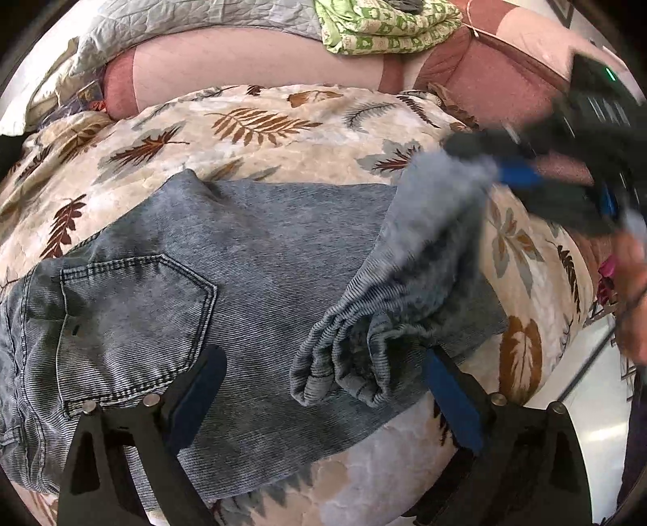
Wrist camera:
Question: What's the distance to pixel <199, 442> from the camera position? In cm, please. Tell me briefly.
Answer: In camera coordinates, pixel <199, 442> has a depth of 9.0 cm.

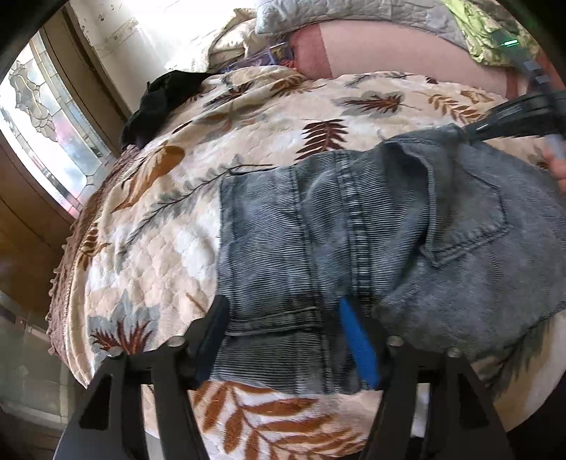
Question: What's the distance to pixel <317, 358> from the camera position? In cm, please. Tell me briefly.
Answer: In camera coordinates, pixel <317, 358> has a depth of 10.2 cm.

